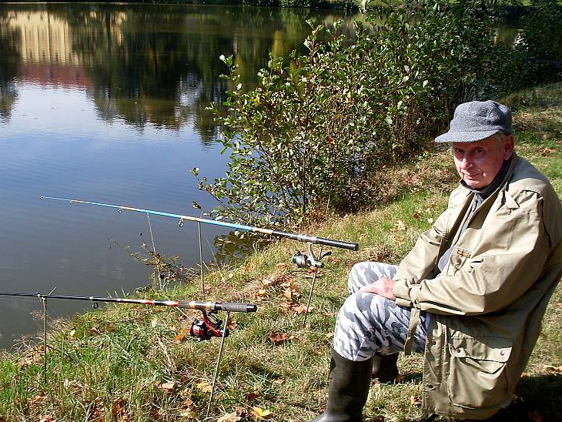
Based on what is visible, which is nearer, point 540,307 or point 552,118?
point 540,307

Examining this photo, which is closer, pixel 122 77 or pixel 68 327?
pixel 68 327

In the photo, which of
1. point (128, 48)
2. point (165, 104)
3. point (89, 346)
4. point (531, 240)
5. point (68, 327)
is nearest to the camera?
point (531, 240)

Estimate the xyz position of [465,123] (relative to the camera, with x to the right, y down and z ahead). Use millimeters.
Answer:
(729, -345, 2393)

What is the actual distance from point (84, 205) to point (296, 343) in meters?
5.87

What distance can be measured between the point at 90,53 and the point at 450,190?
20.0 m

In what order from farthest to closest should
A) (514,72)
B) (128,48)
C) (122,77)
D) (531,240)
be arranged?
(128,48)
(122,77)
(514,72)
(531,240)

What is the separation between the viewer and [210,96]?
16.5 metres

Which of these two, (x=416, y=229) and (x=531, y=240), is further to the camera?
(x=416, y=229)

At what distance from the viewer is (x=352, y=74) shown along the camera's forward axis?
7473 mm

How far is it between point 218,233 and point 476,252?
5.97 m

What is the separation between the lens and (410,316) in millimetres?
2522

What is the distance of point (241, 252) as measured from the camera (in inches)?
299

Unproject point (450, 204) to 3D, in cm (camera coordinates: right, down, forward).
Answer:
(77, -3, 273)

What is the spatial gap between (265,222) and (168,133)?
21.2ft

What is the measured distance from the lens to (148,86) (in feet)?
58.2

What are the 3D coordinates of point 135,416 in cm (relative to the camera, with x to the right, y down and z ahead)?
(-73, 103, 300)

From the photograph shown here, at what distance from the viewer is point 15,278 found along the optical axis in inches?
266

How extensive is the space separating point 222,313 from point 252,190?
10.1 ft

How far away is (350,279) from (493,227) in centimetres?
92

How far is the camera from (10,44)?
24799 millimetres

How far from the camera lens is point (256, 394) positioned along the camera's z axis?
3255 mm

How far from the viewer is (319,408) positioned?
313cm
